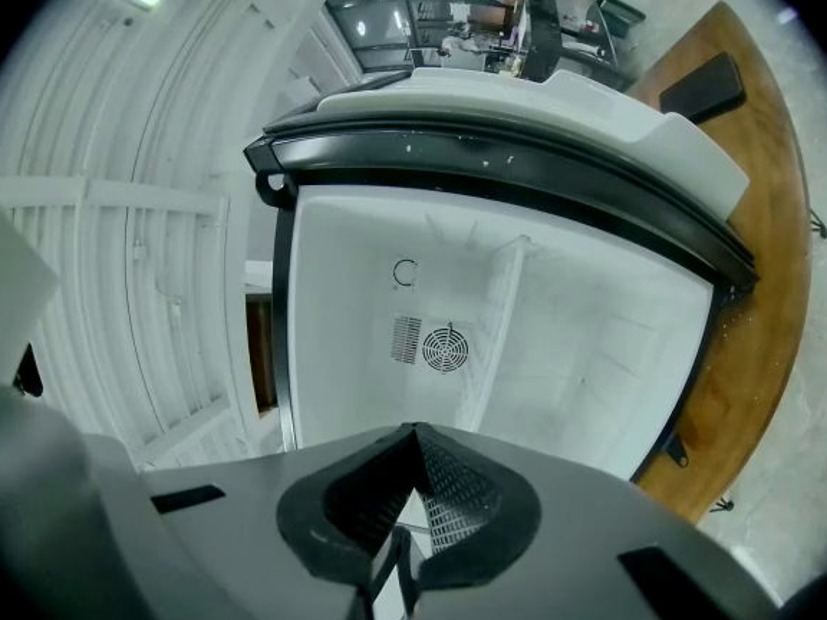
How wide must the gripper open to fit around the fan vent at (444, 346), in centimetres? roughly 8.0 cm
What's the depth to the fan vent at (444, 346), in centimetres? 36.8 cm, roughly.
